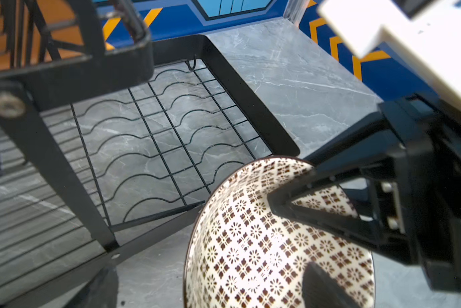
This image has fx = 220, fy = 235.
left-right and up-down from the tool axis to the dish rack at (53, 157): Left: 6.8 cm, up: 4.0 cm.
the dish rack at (53, 157) offset from the fingertips along pointing direction: 2.5 cm.
